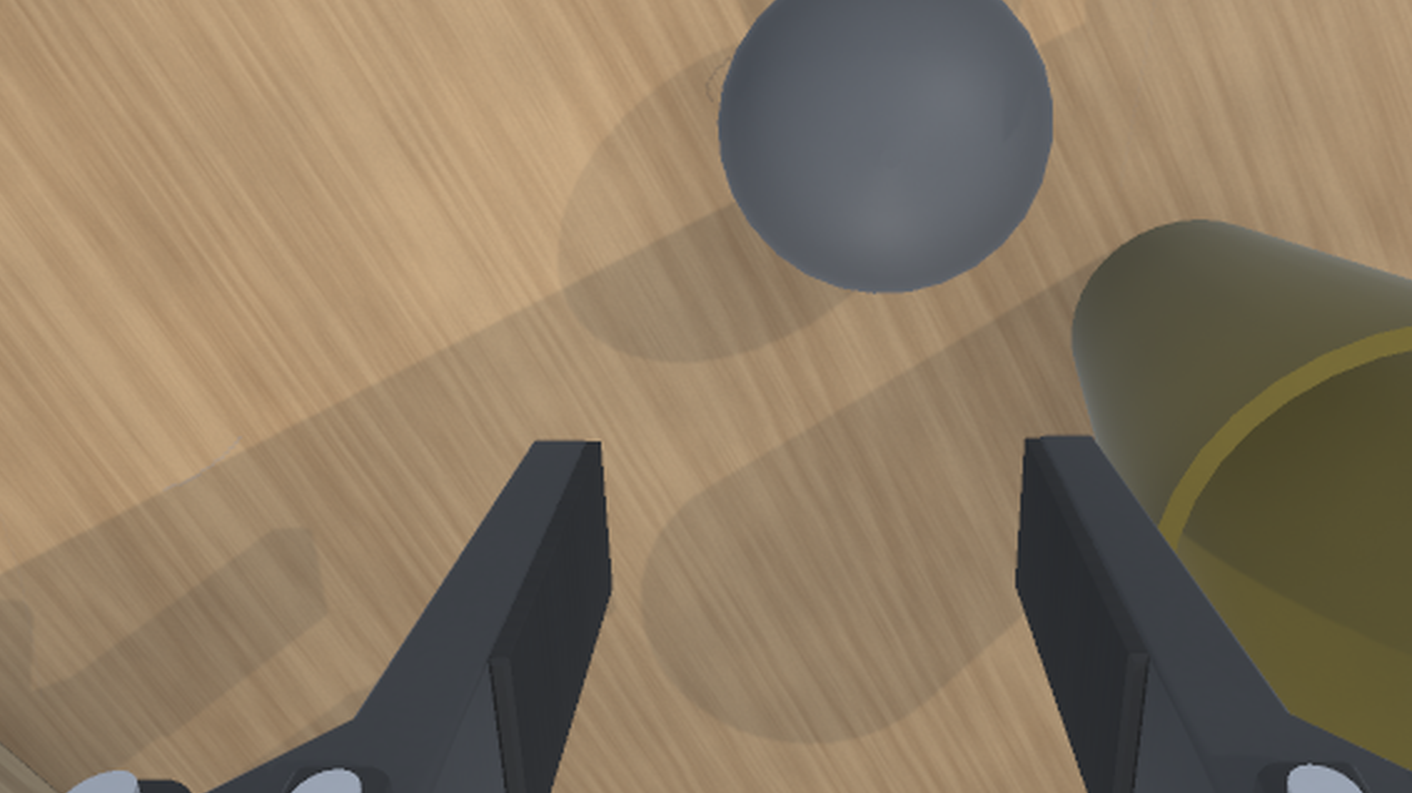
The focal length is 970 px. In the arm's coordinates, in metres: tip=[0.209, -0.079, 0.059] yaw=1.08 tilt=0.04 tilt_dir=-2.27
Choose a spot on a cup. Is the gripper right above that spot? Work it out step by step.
Cup: pixel (1363, 487)
Where the gripper would land: (825, 294)
Error right in the image ≈ 0.095 m
Error up in the image ≈ -0.024 m
Image right, in the arm's axes = (cos(yaw), sin(yaw)) = (cos(1.08), sin(1.08)) = (0.471, 0.882)
Image up, in the arm's axes = (-sin(yaw), cos(yaw)) = (-0.882, 0.471)
Move = error right × image right + error up × image up = 0.095 × (0.471, 0.882) + (-0.024) × (-0.882, 0.471) = (0.066, 0.072) m
New position = tip + move = (0.209, -0.079) + (0.066, 0.072) = (0.275, -0.007) m
Length of the move = √(0.066² + 0.072²) = 0.098 m
Lined up (within 0.02 m)? 0.098 ≥ 0.02, so no
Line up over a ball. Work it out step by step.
Ball: pixel (886, 123)
Where the gripper would land: (825, 294)
Error right in the image ≈ 0.009 m
Error up in the image ≈ 0.045 m
Image right, in the arm's axes = (cos(yaw), sin(yaw)) = (cos(1.08), sin(1.08)) = (0.471, 0.882)
Image up, in the arm's axes = (-sin(yaw), cos(yaw)) = (-0.882, 0.471)
Move = error right × image right + error up × image up = 0.009 × (0.471, 0.882) + 0.045 × (-0.882, 0.471) = (-0.035, 0.029) m
New position = tip + move = (0.209, -0.079) + (-0.035, 0.029) = (0.174, -0.050) m
Length of the move = √((-0.035)² + 0.029²) = 0.045 m
Lined up already (within 0.02 m)? 0.045 ≥ 0.02, so no
